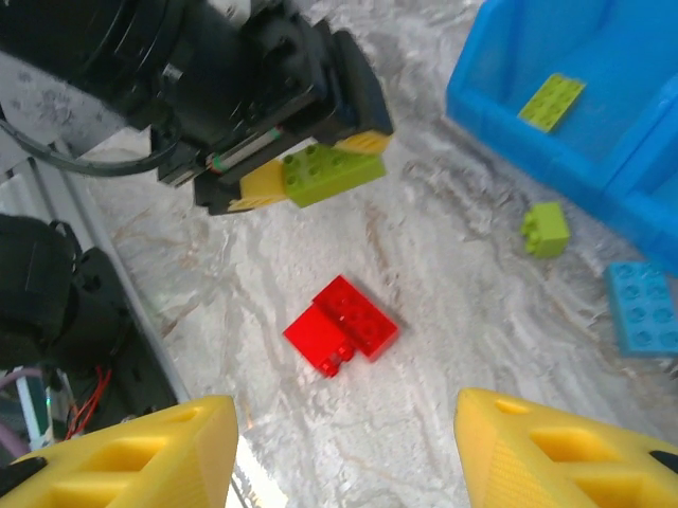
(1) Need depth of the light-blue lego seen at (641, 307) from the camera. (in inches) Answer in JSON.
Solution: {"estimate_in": 10.7}
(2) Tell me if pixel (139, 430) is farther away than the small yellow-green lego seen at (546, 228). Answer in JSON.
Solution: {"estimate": false}
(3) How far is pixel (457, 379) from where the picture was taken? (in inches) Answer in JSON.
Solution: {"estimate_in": 11.5}
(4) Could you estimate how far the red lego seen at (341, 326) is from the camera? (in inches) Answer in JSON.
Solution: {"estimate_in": 12.0}
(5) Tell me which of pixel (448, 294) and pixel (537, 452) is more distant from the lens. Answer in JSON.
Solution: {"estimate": "pixel (448, 294)"}
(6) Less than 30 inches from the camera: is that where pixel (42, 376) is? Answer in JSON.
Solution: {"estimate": true}
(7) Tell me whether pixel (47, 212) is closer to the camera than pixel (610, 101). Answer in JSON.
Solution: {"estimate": false}
